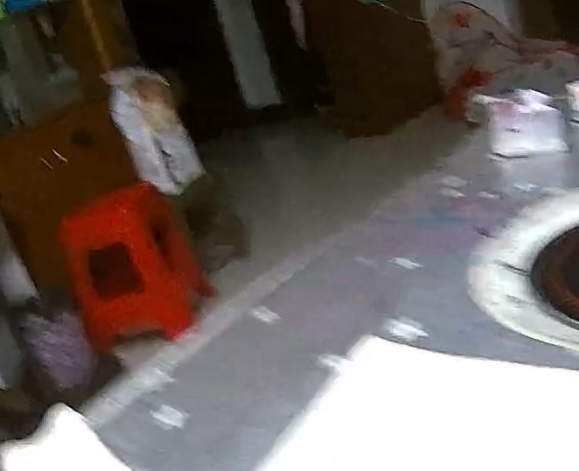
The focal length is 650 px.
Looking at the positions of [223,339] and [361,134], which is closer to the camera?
[223,339]

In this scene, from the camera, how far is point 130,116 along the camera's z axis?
2301 millimetres

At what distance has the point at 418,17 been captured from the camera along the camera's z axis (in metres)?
4.183

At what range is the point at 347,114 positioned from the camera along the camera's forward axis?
13.545 ft

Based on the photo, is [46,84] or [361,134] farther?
[361,134]

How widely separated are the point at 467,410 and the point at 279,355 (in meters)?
0.180

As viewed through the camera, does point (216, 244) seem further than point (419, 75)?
No

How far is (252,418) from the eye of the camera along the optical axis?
42.7 centimetres

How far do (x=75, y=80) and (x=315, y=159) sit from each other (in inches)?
69.58

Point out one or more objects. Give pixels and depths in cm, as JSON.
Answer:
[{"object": "red stool", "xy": [128, 269], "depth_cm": 210.1}, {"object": "sweatshirt", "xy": [552, 461], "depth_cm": 29.7}]

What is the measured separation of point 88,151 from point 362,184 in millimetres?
1383

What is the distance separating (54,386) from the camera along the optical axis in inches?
74.04

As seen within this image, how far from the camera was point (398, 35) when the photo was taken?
4.085 meters

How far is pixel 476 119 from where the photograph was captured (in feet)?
11.431

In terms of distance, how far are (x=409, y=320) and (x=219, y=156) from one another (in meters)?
4.272

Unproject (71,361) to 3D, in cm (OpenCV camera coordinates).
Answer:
(-67.6, 36.6, 189.9)

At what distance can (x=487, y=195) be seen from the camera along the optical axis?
27.29 inches

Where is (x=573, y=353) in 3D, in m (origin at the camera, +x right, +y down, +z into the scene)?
(0.185, 0.072, 0.390)
